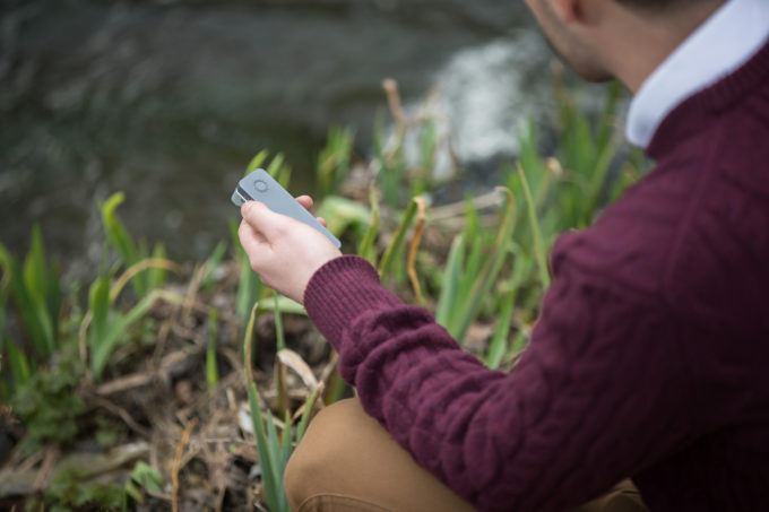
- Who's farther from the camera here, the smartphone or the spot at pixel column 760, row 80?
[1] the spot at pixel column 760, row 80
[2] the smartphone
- [2]
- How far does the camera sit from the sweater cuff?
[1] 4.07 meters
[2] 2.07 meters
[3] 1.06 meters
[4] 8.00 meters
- [3]
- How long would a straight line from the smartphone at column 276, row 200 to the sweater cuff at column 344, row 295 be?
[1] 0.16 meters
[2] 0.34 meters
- [1]
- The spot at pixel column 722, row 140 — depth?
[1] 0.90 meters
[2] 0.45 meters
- [1]
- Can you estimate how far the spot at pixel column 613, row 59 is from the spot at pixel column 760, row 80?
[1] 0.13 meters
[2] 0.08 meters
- [1]
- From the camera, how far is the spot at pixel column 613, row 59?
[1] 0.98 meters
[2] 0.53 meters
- [1]
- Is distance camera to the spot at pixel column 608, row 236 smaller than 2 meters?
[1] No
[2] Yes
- [2]
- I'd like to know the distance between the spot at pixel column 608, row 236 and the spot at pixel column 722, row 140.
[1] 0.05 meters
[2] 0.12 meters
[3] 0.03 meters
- [2]
